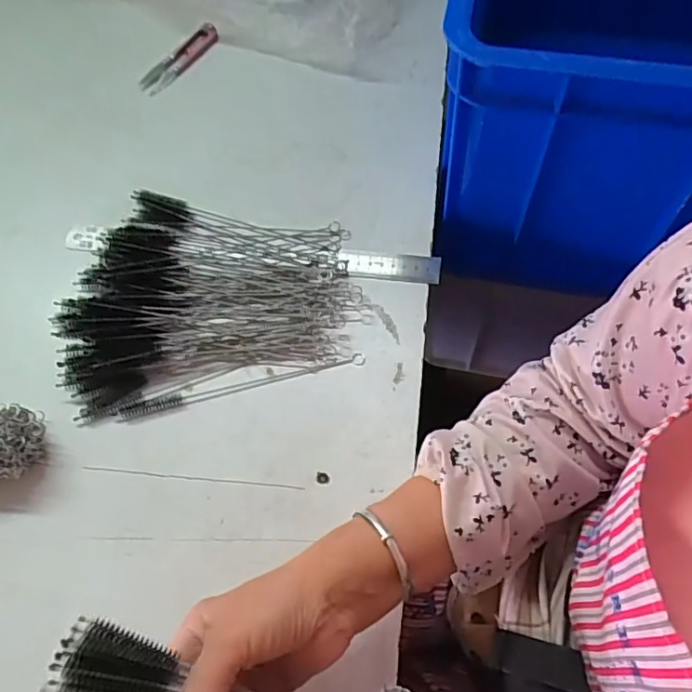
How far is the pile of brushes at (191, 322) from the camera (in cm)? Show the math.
Endpoints: (54, 311), (371, 311)
Real size ≈ 26.0 cm
Size in pixels = 371 − 54 = 317 px
Focal length ≈ 570 px
Depth = focal length × real size / size in pixels = 570 × 26.0 / 317 = 46.8 cm
